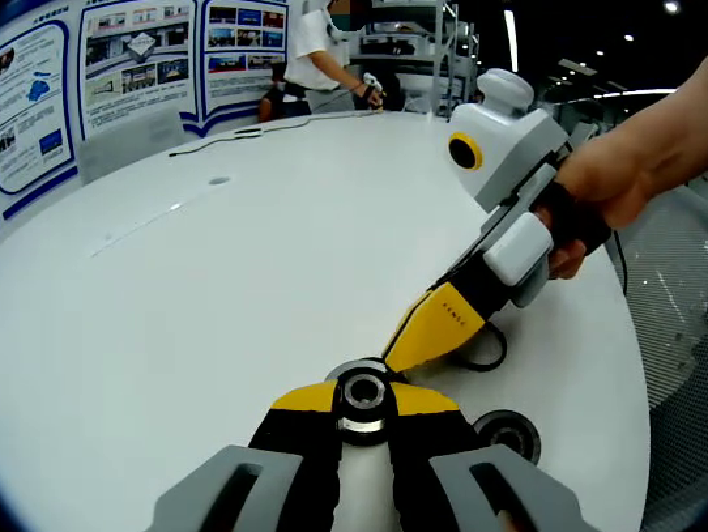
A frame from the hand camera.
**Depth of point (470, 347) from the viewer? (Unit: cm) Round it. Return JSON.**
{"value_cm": 17}

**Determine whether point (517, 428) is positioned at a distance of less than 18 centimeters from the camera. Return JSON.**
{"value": true}

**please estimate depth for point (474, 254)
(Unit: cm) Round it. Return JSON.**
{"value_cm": 12}

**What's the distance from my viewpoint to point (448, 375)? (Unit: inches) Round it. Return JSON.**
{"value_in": 6}

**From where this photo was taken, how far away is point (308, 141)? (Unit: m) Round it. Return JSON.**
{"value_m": 0.66}

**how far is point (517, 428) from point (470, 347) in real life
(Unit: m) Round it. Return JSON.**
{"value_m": 0.07}

